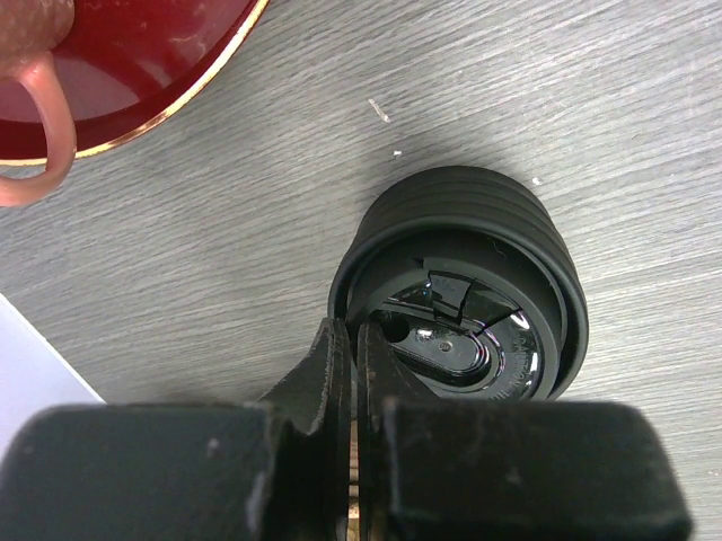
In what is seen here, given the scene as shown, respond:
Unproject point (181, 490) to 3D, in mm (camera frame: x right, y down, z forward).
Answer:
(-12, 15, 30)

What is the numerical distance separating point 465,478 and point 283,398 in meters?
0.06

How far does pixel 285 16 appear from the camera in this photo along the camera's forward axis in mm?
156

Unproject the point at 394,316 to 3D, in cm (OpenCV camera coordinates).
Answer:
(1.1, 1.4, 14.8)

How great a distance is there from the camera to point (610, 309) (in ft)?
0.66

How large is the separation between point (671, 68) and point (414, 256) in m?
0.11

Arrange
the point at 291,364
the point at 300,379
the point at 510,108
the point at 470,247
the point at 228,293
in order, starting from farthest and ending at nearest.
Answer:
1. the point at 291,364
2. the point at 228,293
3. the point at 510,108
4. the point at 470,247
5. the point at 300,379

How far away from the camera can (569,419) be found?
3.3cm

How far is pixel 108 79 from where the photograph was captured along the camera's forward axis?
17.3 cm

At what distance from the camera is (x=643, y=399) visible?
227 mm

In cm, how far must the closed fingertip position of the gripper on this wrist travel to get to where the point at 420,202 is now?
4.8

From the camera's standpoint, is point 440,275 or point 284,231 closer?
point 440,275

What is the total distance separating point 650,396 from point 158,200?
262 millimetres

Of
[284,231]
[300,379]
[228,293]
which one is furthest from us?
[228,293]

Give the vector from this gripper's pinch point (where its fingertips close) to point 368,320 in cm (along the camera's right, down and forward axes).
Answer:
(0.5, -0.3, -0.7)

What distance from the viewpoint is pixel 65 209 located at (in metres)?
0.21

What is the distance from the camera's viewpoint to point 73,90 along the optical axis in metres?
0.18

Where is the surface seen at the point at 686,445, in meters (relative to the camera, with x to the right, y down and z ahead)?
(0.178, 0.095, 0.240)

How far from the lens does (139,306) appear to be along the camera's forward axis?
0.799 feet

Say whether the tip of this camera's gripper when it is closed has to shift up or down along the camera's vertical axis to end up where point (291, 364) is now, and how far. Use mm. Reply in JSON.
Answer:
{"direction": "down", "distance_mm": 34}

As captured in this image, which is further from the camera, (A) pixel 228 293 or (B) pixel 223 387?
(B) pixel 223 387

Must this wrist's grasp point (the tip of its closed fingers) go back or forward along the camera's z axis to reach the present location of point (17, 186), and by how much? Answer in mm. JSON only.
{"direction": "back", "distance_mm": 20}

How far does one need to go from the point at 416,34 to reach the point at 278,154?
71 millimetres

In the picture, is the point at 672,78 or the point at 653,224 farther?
the point at 653,224

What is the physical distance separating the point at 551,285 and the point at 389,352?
2.50 inches

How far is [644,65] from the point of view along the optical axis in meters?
0.15

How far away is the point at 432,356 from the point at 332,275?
0.246 ft
